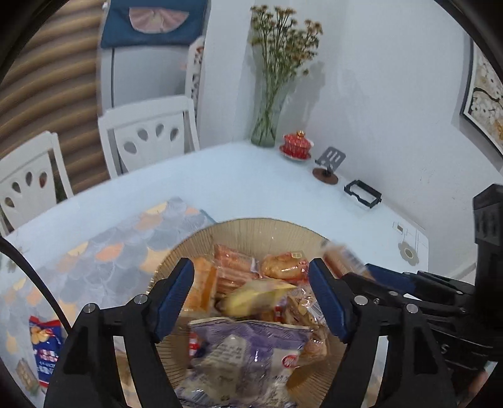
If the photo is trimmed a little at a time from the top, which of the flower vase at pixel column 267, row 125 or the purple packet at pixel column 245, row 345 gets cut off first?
The flower vase
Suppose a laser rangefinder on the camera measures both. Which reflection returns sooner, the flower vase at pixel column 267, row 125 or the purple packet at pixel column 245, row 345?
The purple packet
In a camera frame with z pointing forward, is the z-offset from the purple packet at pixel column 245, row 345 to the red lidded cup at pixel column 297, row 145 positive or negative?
Positive
